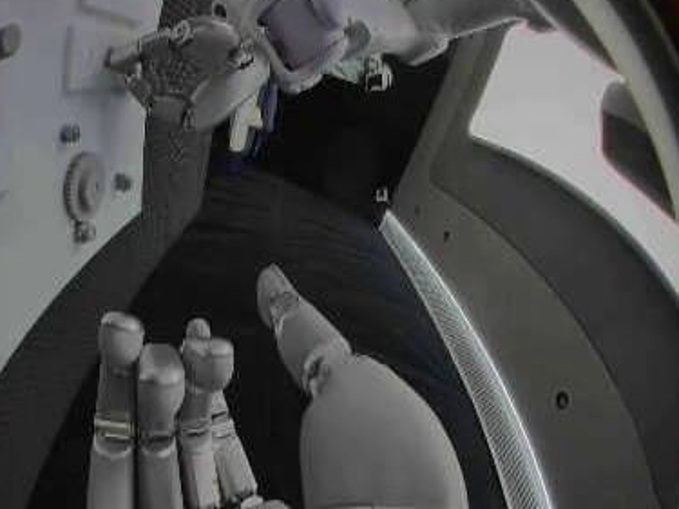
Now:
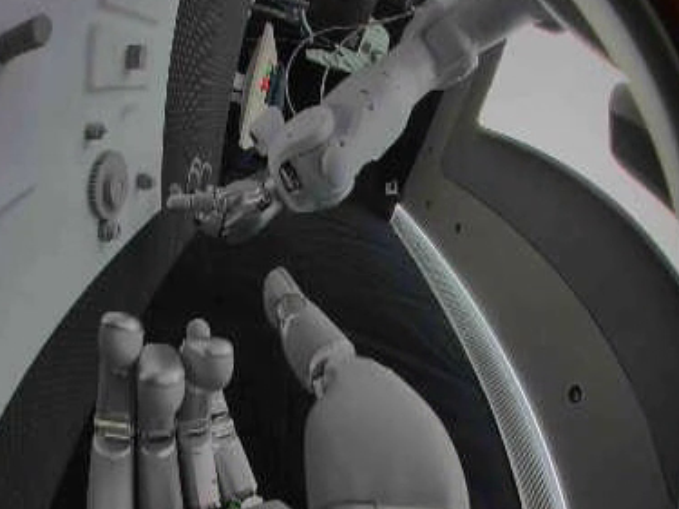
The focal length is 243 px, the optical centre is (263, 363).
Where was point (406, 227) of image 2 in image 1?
[395, 233]
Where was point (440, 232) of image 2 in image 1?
[429, 239]
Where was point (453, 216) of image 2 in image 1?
[442, 223]
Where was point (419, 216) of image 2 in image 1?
[408, 223]
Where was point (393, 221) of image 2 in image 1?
[382, 228]
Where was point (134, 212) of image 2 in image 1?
[112, 213]
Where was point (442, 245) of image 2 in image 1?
[430, 252]
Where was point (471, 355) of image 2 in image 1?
[457, 361]
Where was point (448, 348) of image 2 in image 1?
[434, 354]
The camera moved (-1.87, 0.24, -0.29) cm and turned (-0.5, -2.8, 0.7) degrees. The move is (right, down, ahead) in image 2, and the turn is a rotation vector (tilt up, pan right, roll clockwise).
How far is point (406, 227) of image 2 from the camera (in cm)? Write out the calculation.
Same point in image 1: (395, 233)
Lens distortion: too large to triangulate
Estimated depth ≈ 242.4 cm
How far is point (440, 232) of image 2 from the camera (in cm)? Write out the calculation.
Same point in image 1: (429, 239)
Lens distortion: too large to triangulate
Estimated depth ≈ 185.4 cm
